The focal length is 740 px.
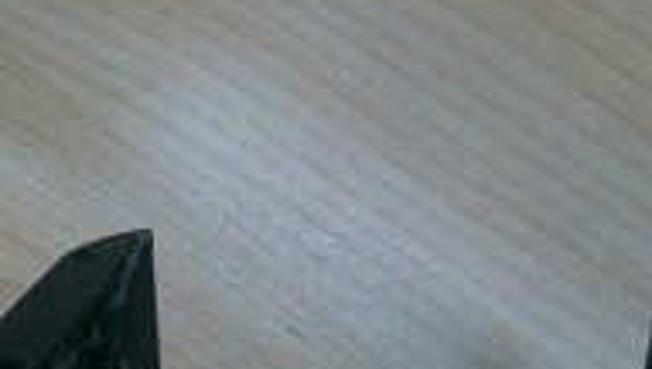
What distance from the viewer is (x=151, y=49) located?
15.4cm

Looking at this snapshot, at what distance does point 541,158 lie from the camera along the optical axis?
149 mm

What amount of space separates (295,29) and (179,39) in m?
0.024

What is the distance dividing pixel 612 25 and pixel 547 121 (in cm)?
2.8

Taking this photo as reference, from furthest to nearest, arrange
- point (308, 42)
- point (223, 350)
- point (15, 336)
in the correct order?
point (308, 42) → point (223, 350) → point (15, 336)

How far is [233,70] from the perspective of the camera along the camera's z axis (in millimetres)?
153

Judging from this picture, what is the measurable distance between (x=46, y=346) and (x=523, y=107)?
0.112 metres

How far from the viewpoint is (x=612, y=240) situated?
0.472 feet

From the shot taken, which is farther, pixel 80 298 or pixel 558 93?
pixel 558 93

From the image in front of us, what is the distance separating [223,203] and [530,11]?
0.077 meters

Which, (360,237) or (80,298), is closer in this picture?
(80,298)

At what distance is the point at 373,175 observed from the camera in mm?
146

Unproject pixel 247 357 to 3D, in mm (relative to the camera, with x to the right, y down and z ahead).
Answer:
(-14, 31, 134)

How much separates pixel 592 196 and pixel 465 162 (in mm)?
26

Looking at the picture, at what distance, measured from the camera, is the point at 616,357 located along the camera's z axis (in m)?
0.136

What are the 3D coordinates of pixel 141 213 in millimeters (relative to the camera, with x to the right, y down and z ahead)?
(-35, 6, 142)

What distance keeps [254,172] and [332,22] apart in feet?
0.122

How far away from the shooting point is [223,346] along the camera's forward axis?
13.4 centimetres

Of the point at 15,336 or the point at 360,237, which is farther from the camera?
the point at 360,237

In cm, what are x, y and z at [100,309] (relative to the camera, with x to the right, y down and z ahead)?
(-2.4, 1.3, 7.8)

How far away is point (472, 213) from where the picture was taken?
0.145 meters

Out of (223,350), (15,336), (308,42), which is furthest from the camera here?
(308,42)

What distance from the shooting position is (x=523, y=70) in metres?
0.155
